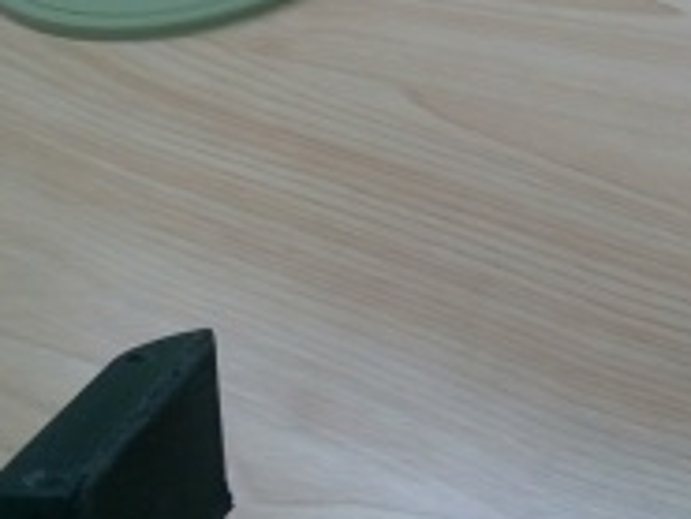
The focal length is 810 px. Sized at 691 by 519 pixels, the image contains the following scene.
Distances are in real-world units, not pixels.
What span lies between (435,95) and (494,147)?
2.5 cm

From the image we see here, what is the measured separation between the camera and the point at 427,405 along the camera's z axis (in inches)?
6.30

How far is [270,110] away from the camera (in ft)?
0.723

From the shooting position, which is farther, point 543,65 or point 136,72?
point 136,72

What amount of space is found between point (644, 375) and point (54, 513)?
121 millimetres

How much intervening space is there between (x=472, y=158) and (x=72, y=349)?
0.334ft

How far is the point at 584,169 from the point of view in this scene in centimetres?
18.8

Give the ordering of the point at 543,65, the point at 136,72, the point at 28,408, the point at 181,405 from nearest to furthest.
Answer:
the point at 181,405
the point at 28,408
the point at 543,65
the point at 136,72

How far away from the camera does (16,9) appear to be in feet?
0.867

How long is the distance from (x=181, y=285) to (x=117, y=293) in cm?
1.5

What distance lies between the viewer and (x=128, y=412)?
0.252ft

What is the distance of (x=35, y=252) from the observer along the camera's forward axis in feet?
0.677

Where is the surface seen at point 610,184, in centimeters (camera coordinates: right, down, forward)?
(6.1, -1.7, 18.4)

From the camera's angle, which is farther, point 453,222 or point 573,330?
point 453,222

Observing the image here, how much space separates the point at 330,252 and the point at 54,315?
0.213ft

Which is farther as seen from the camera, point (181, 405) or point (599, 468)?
point (599, 468)

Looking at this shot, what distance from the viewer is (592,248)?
174 mm

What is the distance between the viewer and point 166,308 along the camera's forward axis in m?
0.188

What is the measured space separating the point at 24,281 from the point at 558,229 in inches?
4.94

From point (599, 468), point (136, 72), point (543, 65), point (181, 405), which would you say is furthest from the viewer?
point (136, 72)

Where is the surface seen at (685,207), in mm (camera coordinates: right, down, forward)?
(76, -12, 176)

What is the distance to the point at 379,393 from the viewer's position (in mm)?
164

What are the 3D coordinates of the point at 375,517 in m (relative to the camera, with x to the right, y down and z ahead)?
(0.006, 0.048, 0.148)
